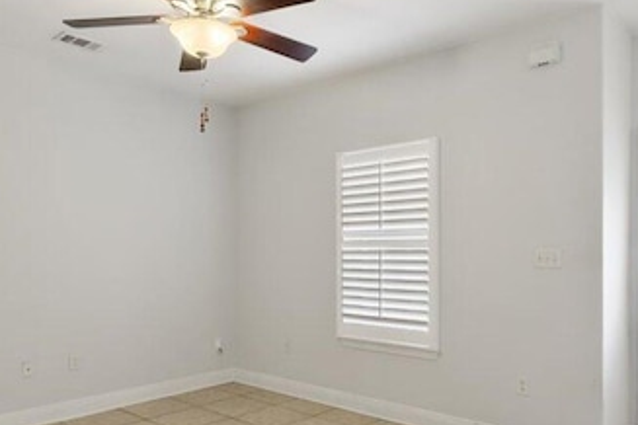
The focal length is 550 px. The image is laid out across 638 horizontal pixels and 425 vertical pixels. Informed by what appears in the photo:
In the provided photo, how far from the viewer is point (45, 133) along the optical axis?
4.36 m

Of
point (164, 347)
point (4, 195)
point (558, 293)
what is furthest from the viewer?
point (164, 347)

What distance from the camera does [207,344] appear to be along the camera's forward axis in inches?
208

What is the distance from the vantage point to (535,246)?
137 inches

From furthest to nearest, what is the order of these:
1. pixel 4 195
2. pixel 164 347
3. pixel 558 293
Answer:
pixel 164 347, pixel 4 195, pixel 558 293

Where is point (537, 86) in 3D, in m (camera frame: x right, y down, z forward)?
(1.41, -0.80, 3.53)

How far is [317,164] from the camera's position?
4917 mm

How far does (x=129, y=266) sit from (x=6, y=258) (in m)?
0.95

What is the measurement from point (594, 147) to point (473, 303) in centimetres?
128

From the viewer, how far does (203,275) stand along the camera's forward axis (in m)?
5.32

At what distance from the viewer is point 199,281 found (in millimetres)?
5282

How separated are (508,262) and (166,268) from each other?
9.94 feet

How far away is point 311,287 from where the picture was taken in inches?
192

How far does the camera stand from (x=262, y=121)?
5429mm

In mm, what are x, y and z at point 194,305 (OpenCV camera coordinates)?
(-1180, 901, 5216)

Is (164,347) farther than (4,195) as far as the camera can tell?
Yes

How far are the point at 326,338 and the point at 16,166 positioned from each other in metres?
2.76

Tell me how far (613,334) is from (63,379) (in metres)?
4.03

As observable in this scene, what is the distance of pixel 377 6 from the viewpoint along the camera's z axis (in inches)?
133

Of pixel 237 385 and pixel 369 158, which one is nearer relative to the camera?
pixel 369 158

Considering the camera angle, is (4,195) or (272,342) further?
(272,342)

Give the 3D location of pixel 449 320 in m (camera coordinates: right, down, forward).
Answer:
(0.95, 0.79, 3.87)

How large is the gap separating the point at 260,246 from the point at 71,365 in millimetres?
1941
